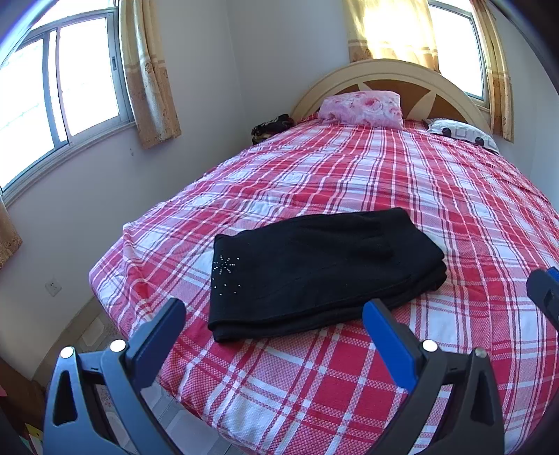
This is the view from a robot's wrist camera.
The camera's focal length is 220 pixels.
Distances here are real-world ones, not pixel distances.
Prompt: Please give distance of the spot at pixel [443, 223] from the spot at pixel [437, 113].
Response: 1570 mm

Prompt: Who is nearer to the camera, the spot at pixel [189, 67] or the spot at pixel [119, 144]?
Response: The spot at pixel [119, 144]

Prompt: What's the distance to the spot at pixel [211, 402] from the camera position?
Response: 159 mm

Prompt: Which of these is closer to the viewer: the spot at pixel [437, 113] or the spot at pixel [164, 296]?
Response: The spot at pixel [164, 296]

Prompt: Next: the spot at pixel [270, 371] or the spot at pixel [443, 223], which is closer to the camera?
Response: The spot at pixel [270, 371]

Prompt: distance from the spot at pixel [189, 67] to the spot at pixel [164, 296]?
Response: 1733 mm

